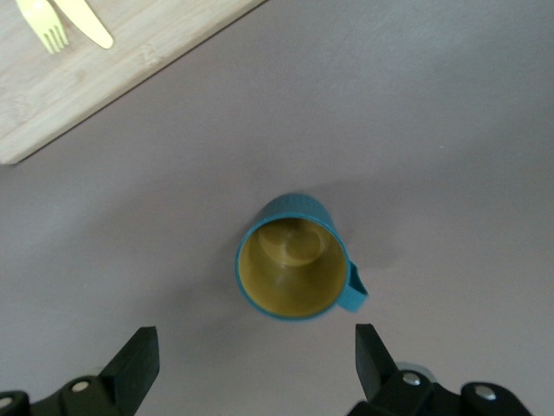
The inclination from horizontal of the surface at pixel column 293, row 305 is 86°.
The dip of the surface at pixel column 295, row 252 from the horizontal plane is 3°.
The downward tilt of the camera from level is 77°.
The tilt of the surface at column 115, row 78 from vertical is 83°.
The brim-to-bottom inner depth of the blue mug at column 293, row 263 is 3.8 inches.
